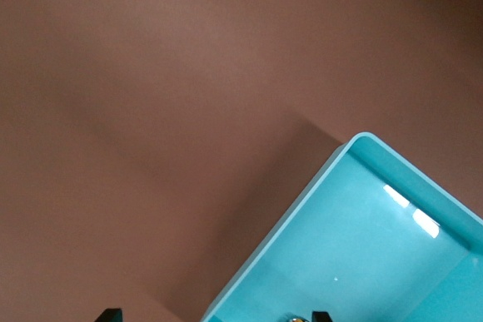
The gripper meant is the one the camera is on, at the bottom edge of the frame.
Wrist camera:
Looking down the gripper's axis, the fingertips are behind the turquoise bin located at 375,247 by 9.7 inches.
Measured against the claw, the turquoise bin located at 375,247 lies right.
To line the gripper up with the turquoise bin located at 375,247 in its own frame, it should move 7.3 inches right and 1.2 inches down.
